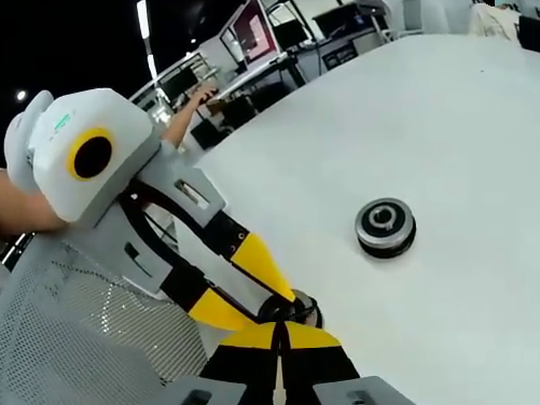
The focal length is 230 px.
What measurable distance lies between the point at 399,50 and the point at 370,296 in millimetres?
764

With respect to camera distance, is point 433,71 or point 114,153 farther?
point 433,71

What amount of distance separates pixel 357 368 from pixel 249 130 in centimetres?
50.1

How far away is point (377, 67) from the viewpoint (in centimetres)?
45.6

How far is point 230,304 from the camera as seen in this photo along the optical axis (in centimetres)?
11.6

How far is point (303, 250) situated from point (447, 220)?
0.387 ft

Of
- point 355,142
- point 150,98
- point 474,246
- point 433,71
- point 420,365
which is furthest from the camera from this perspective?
point 150,98

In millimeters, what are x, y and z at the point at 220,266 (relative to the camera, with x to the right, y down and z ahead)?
(-51, 65, 221)

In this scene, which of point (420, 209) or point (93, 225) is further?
point (420, 209)

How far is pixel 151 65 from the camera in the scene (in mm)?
3450

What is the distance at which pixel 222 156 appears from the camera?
0.470 m

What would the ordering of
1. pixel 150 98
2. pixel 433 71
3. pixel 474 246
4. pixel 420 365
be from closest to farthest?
pixel 420 365, pixel 474 246, pixel 433 71, pixel 150 98

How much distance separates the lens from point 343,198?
201 millimetres

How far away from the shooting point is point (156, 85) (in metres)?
4.107

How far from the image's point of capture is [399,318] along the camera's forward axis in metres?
0.105

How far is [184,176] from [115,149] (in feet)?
0.157

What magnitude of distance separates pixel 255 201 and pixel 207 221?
14.5 cm

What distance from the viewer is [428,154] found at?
0.592 feet

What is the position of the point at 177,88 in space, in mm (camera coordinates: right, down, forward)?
(-1320, -1609, 2755)

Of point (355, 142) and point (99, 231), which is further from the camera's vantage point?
point (355, 142)

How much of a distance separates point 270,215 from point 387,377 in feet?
0.608

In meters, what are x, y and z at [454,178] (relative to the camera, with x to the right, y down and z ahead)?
(0.155, -0.022, 0.146)

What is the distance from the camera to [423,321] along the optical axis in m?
0.095
